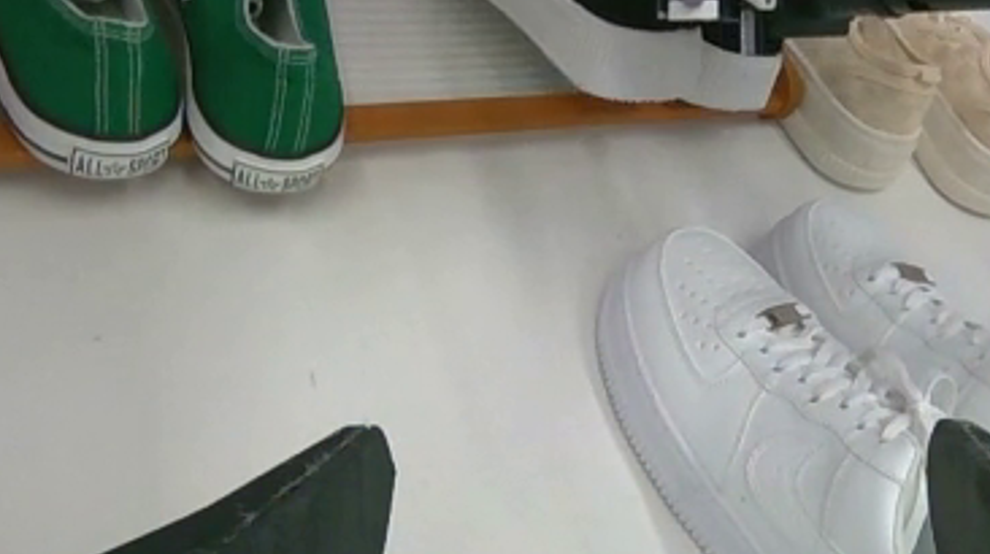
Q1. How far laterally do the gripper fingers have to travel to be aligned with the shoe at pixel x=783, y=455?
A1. Right 54 millimeters

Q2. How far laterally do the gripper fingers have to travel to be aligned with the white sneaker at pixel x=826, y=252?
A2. Right 91 millimeters

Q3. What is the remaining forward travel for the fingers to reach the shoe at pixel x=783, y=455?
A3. Approximately 161 millimeters

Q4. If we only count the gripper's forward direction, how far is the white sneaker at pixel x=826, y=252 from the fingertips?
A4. Approximately 312 millimeters

